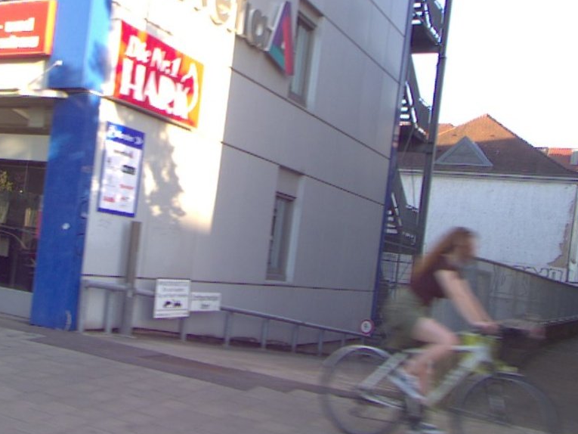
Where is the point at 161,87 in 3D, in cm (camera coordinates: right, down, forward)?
(-188, -181, 1081)

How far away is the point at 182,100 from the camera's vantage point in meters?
11.4

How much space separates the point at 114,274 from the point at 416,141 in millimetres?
18729

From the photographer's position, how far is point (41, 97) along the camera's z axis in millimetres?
9277

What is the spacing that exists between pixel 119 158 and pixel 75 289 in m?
1.90

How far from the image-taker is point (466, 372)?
19.8ft

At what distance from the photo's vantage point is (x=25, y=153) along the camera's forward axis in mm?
10294

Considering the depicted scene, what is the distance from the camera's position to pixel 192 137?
39.3 feet

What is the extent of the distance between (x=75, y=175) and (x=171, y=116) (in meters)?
2.06

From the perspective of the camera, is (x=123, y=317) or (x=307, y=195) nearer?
(x=123, y=317)

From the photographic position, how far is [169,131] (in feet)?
37.4

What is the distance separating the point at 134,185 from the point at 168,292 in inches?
65.7

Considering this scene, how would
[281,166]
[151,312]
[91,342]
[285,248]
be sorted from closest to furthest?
[91,342] < [151,312] < [281,166] < [285,248]

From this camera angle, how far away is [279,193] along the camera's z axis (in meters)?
15.4

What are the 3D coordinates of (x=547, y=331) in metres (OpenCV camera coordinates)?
(5.44, 2.38, 16.89)

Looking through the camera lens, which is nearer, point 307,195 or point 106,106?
point 106,106

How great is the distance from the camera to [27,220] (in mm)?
12495

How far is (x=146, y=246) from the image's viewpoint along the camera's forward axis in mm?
11034

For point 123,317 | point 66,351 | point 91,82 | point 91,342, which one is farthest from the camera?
point 123,317

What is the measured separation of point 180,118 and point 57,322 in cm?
362

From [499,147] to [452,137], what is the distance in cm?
397

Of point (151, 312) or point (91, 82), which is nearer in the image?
point (91, 82)

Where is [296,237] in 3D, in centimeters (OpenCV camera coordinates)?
(11, 43, 1626)
